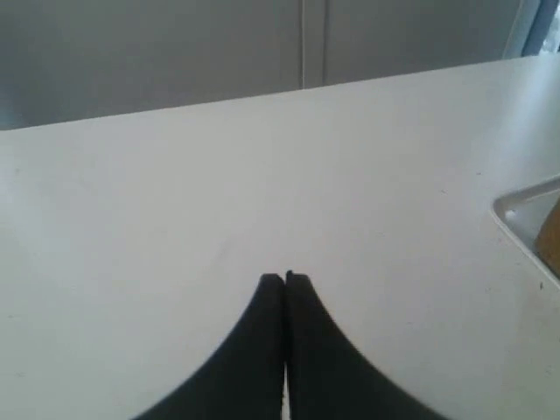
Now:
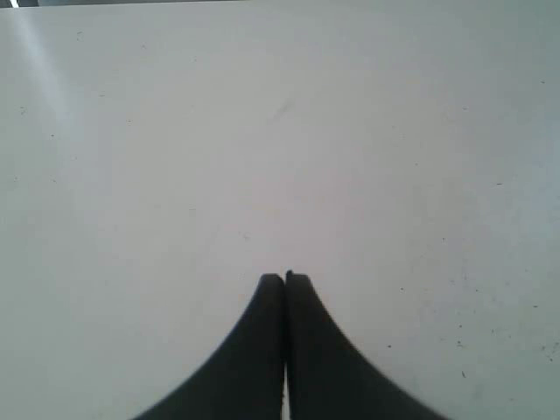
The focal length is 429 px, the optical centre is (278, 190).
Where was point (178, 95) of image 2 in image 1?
[128, 246]
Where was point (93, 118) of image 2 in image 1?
[49, 289]
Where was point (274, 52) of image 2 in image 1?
[212, 176]
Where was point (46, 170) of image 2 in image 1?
[15, 364]
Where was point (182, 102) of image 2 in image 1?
[132, 256]
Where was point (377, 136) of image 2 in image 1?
hidden
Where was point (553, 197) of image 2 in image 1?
[452, 335]
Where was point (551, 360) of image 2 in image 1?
out of view
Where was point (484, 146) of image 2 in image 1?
[397, 280]
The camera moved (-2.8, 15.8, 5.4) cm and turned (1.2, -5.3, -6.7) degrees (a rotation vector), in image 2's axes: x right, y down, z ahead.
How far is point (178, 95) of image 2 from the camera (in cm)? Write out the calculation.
Match in image 1: (128, 246)
Lens distortion: small
With the camera's turn undone = (128, 246) rotated by (-1.2, 5.3, 6.7) degrees = (165, 238)
Disparity in y = 238 - 95 = 143 px
Pixels from centre = 238 - 190 = 48 px
Depth = (focal length × move down - pixels from centre × move ahead) / disparity = (429 × 15.8 - 48 × 5.4) / 143 = (6778.2 - 259.2) / 143 = 6519 / 143 = 45.6 cm
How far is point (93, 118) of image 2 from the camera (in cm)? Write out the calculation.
Match in image 1: (49, 289)
Lens distortion: small
With the camera's turn undone = (49, 289) rotated by (-1.2, 5.3, 6.7) degrees = (87, 270)
Disparity in y = 270 - 118 = 152 px
Pixels from centre = 270 - 190 = 80 px
Depth = (focal length × move down - pixels from centre × move ahead) / disparity = (429 × 15.8 - 80 × 5.4) / 152 = (6778.2 - 432) / 152 = 6346.2 / 152 = 41.8 cm
